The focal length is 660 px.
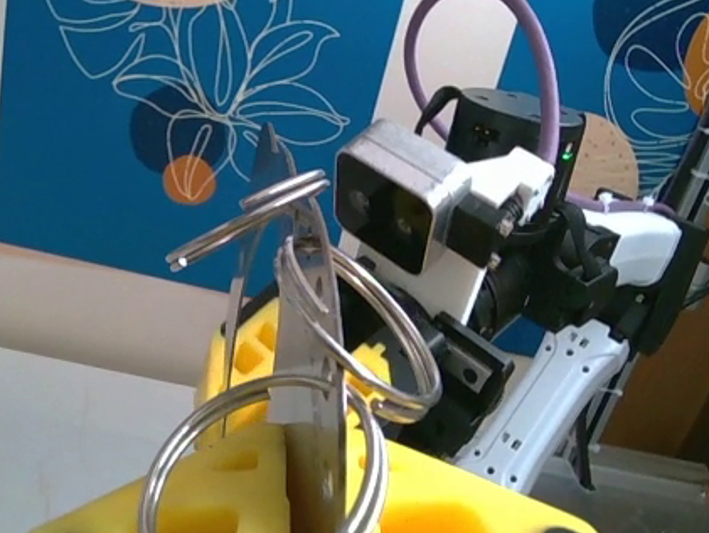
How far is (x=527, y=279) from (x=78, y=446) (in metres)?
0.549

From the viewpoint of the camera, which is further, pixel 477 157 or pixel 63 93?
pixel 63 93

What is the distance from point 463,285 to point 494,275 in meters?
0.075

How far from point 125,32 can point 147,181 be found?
0.169m

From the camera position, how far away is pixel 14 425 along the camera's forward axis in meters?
0.699

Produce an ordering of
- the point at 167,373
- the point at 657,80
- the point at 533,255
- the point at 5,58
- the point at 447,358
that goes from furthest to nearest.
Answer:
the point at 167,373 > the point at 657,80 > the point at 5,58 > the point at 533,255 > the point at 447,358

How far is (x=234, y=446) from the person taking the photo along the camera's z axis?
0.276ft

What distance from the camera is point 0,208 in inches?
29.96

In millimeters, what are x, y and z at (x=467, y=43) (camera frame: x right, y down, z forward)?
(121, -241, 708)

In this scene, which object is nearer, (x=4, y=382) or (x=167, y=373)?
(x=4, y=382)

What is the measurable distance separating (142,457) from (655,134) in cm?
67.0

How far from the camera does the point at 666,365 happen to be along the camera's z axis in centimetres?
115.1

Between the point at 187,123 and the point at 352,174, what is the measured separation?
0.548 m

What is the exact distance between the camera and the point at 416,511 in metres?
0.074

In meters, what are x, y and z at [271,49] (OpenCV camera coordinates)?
(-0.090, -0.235, 0.700)

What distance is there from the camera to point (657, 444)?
122.0 centimetres

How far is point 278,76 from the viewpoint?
0.713 m

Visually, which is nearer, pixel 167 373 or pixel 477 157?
pixel 477 157

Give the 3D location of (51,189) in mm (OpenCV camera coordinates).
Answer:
(-360, -90, 755)

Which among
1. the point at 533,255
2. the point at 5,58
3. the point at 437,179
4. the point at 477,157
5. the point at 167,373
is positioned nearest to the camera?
the point at 437,179

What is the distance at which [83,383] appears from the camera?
2.587 ft

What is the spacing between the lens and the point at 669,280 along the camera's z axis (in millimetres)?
553

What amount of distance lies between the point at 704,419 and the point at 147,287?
0.964 m
